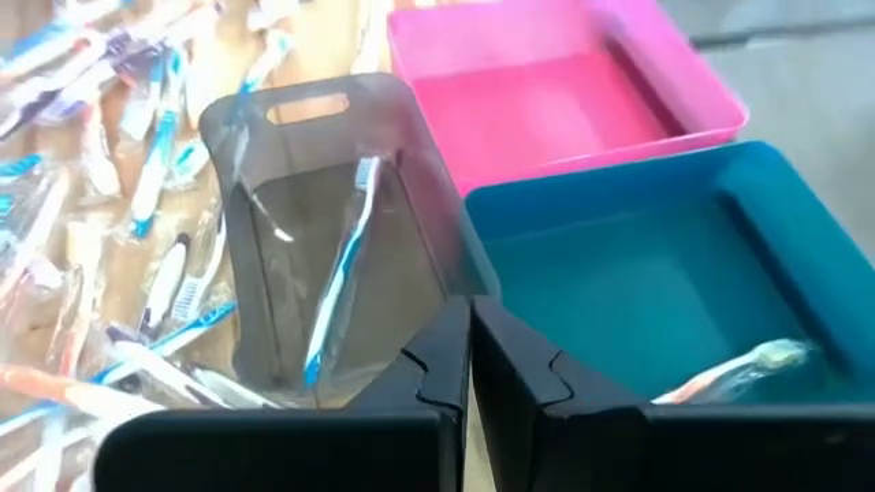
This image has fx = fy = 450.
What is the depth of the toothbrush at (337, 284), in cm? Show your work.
True size ≈ 17.5 cm
Opposite edges: (308, 387), (374, 158)
Size in pixels = sqrt((374 - 308)^2 + (387 - 158)^2) = 238 px
Depth = focal length * true size / size in pixels = 450 * 17.5 / 238 = 33.1 cm
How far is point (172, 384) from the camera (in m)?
0.249
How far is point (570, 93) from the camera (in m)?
0.435
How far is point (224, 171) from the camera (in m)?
0.304
